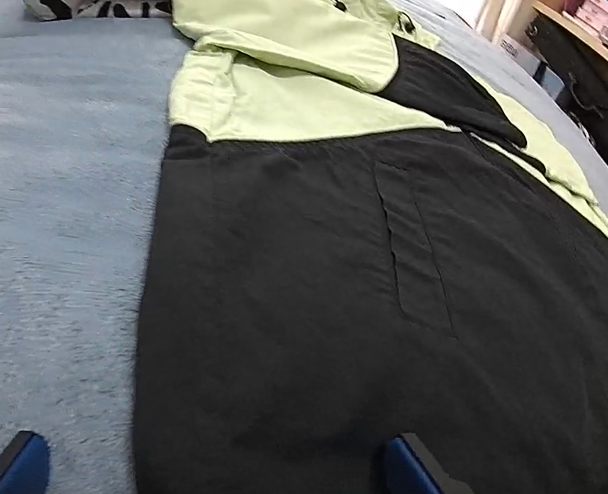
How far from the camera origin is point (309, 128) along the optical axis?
0.829 feet

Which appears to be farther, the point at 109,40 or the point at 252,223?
the point at 109,40

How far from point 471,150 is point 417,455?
0.318 metres

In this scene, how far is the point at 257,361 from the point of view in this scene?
11.4 cm

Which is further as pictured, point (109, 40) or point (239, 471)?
point (109, 40)

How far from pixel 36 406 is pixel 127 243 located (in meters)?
0.073

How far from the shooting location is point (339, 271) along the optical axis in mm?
161

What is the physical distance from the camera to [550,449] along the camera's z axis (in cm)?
13.0

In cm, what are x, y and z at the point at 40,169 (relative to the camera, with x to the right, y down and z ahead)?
(-12.0, -4.2, 16.2)

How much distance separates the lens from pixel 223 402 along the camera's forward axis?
0.100 m

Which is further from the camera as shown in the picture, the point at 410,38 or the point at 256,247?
the point at 410,38

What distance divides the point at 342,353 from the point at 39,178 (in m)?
0.151

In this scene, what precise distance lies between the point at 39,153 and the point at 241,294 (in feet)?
0.432

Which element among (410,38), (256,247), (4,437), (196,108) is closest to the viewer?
(4,437)

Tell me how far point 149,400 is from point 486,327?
14.7cm

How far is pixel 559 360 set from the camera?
0.176m

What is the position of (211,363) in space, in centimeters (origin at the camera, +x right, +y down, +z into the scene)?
(-2.5, 3.2, 10.8)

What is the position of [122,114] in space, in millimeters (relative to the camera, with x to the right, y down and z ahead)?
(-100, -81, 213)

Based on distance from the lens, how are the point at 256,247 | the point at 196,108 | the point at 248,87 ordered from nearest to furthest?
the point at 256,247 < the point at 196,108 < the point at 248,87

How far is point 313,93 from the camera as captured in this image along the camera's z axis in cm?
29.2

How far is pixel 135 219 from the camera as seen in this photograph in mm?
158

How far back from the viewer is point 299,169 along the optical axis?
21.2 cm

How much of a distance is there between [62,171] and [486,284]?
0.214 meters
